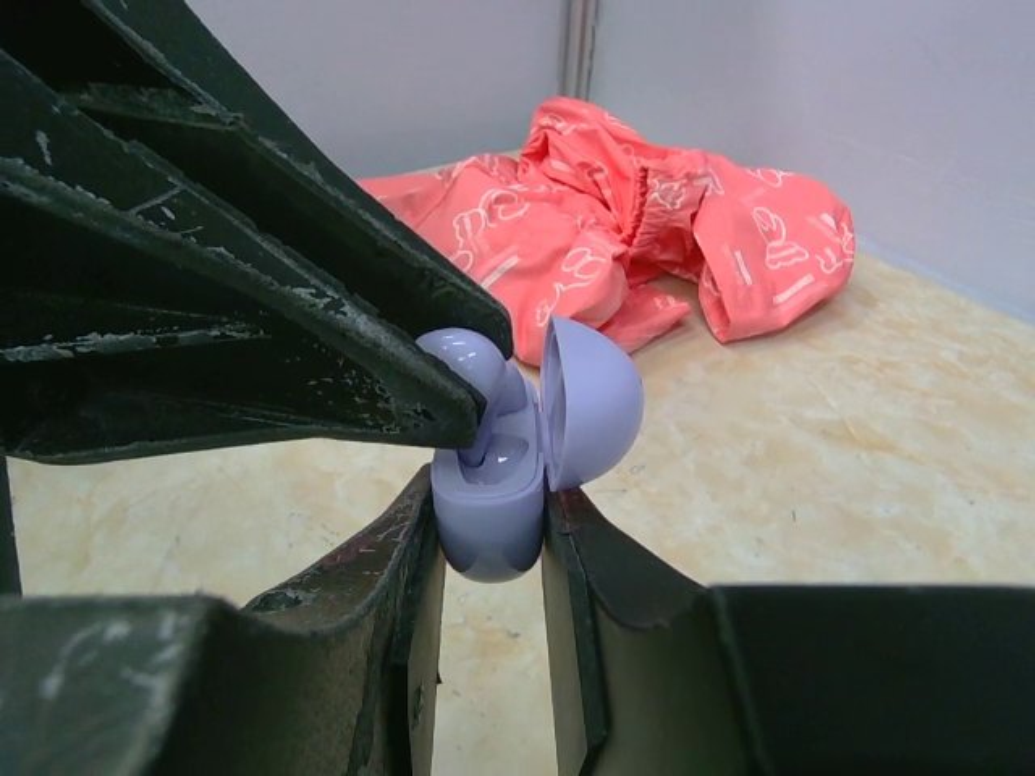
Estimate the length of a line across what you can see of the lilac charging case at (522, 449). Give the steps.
Actual size: about 3.7 cm
Edge pixels: (433, 458), (635, 439)
Size in the image = sqrt((635 - 433)^2 + (458 - 439)^2) = 203 px
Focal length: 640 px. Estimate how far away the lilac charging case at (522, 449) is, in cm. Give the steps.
Depth = focal length * actual size / size in the image = 640 * 3.7 / 203 = 11.7 cm
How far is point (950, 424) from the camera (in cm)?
42.2
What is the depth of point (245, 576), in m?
0.317
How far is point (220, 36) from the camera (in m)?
0.616
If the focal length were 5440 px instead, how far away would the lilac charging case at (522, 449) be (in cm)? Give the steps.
Depth = focal length * actual size / size in the image = 5440 * 3.7 / 203 = 99.2 cm
